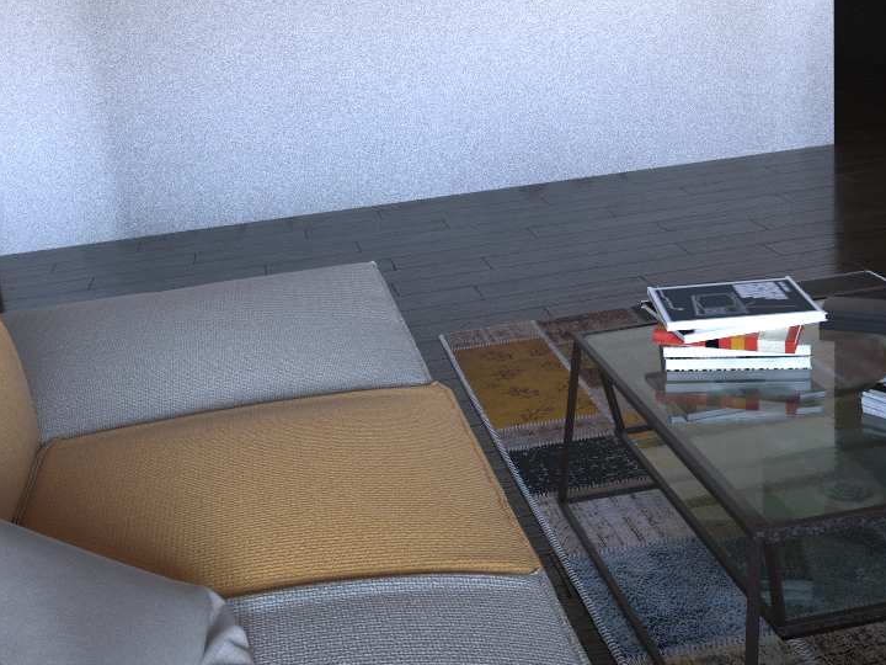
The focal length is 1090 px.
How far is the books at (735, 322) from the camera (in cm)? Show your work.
Edges: (660, 322), (825, 318)
Physical size ≈ 30.1 cm
Size in pixels = √((825 - 660)² + (322 - 318)²) = 165 px
Distance from the camera = focal length × physical size / size in pixels = 1090 × 30.1 / 165 = 198.8 cm
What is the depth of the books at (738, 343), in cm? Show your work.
Edges: (654, 342), (808, 343)
Physical size ≈ 28.3 cm
Size in pixels = √((808 - 654)² + (343 - 342)²) = 154 px
Distance from the camera = focal length × physical size / size in pixels = 1090 × 28.3 / 154 = 200.3 cm
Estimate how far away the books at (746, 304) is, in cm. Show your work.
Edges: (658, 311), (810, 299)
Physical size ≈ 27.9 cm
Size in pixels = √((810 - 658)² + (311 - 299)²) = 152 px
Distance from the camera = focal length × physical size / size in pixels = 1090 × 27.9 / 152 = 200.1 cm
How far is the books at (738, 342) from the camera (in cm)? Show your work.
Edges: (652, 338), (800, 340)
Physical size ≈ 26.7 cm
Size in pixels = √((800 - 652)² + (340 - 338)²) = 148 px
Distance from the camera = focal length × physical size / size in pixels = 1090 × 26.7 / 148 = 196.6 cm
